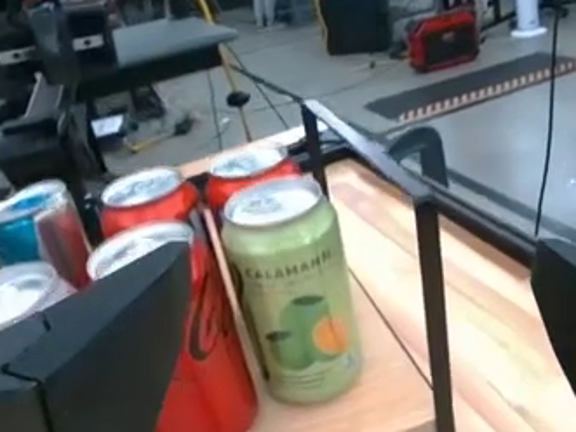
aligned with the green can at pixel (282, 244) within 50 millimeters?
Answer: no
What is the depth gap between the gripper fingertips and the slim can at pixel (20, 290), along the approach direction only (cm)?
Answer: That'd be 13.4 centimeters.
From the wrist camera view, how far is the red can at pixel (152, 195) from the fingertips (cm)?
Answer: That's about 26.2 centimeters.
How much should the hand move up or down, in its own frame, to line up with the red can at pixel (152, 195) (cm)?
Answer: You'd move 8.5 centimeters down.
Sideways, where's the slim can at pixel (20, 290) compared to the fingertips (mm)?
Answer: Looks like 153 millimeters left.
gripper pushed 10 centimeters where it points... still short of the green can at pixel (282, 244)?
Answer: yes
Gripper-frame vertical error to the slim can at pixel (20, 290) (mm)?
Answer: Shift 95 millimeters down.
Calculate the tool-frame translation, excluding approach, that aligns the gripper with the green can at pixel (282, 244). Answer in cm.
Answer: Go 2.8 centimeters left and 8.4 centimeters down.
